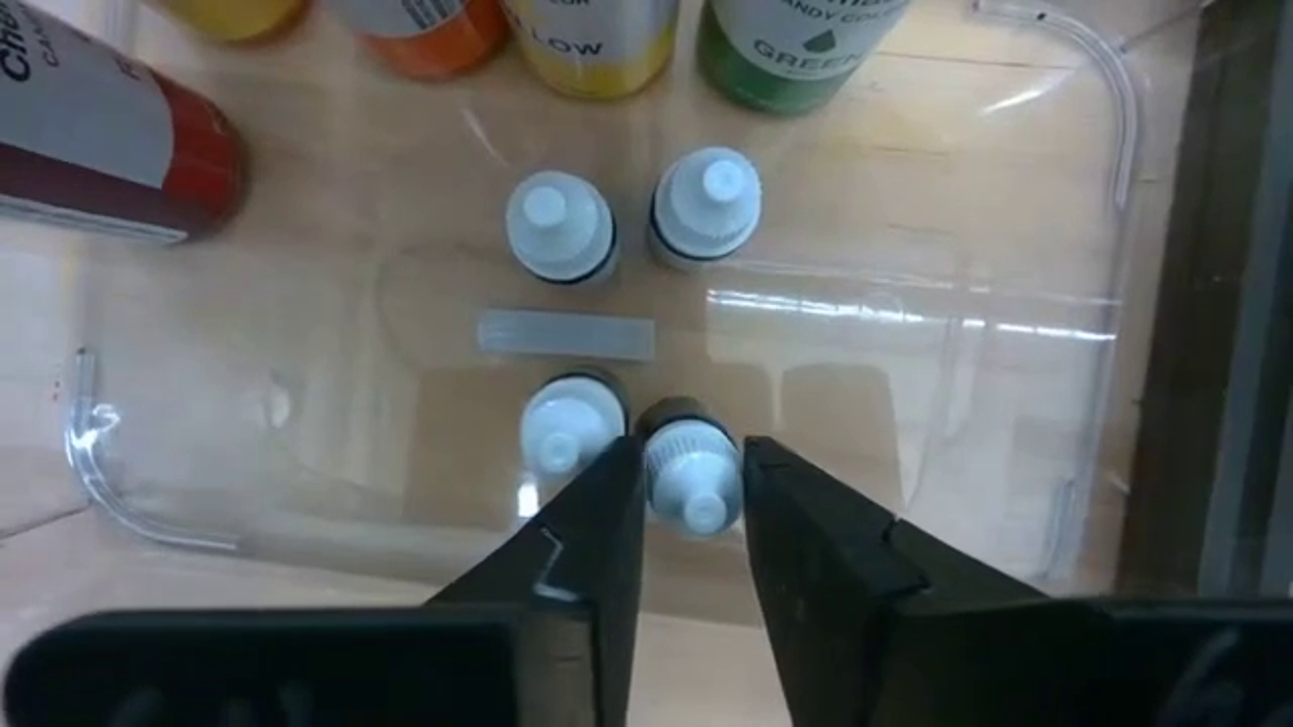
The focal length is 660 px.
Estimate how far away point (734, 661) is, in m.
0.150
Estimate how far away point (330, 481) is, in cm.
14.8
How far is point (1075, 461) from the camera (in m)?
0.150
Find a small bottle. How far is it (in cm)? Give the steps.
Pixel: (562, 243)
Edge pixels: (506, 228), (615, 228)
Apparent span = 615 - 506 = 109 px
Physical span: about 1.8 cm
Depth = focal length * physical span / apparent span = 660 * 1.8 / 109 = 10.9 cm
